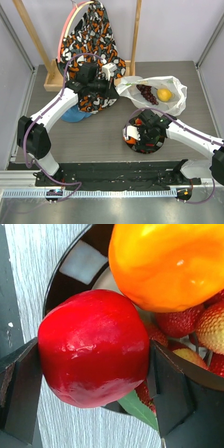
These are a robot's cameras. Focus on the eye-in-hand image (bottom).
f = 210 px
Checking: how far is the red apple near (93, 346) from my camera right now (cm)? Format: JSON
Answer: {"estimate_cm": 11.0}
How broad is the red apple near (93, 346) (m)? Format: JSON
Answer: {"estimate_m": 0.066}
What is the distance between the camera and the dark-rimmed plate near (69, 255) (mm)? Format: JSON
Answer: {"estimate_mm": 146}
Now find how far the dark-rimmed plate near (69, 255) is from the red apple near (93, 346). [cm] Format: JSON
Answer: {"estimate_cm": 7.1}
